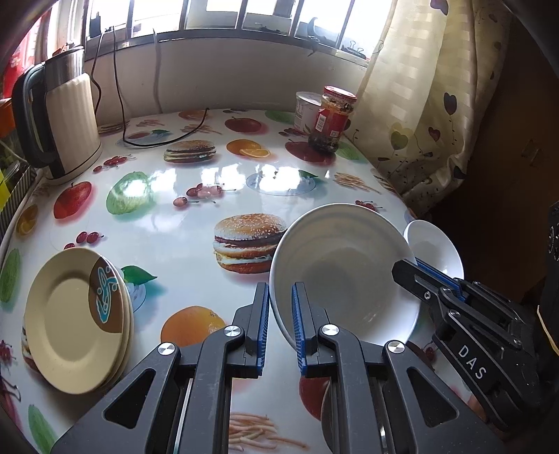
Input: So how far away from us is the point at (322, 218) in this picture (m)?
Output: 0.15
Input: So how far away from us is the point at (195, 262) in this picture (m)?
Output: 0.21
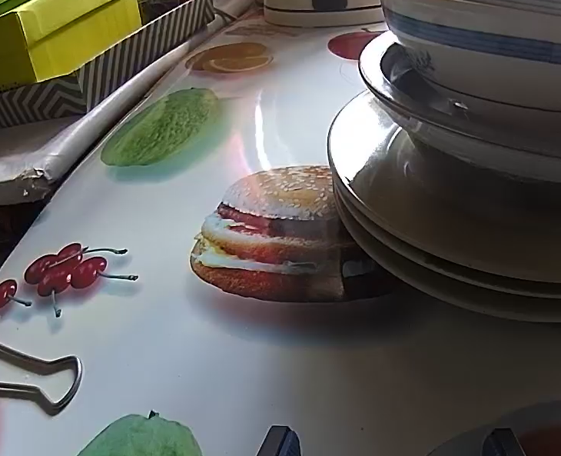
Input: So how far away from us is the point at (211, 357) in this picture (m)?
Output: 0.15
Input: So how far away from us is the point at (145, 178) in this picture (m)?
Output: 0.24
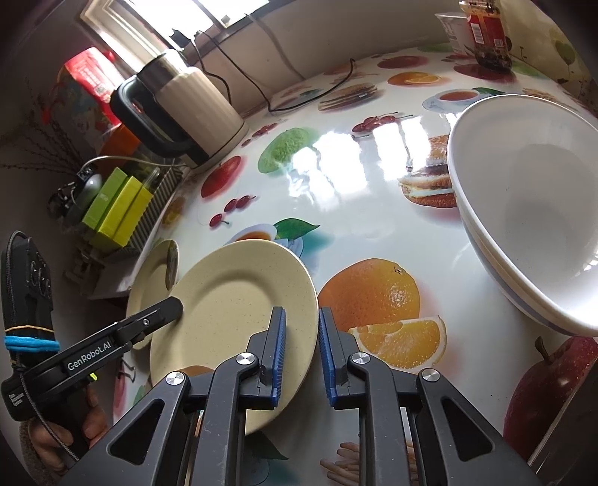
Input: So how far away from us is the point at (168, 325) in this picture (m)?
Output: 0.17
Input: So how far away from us is the point at (364, 292) in this picture (m)?
Output: 0.13
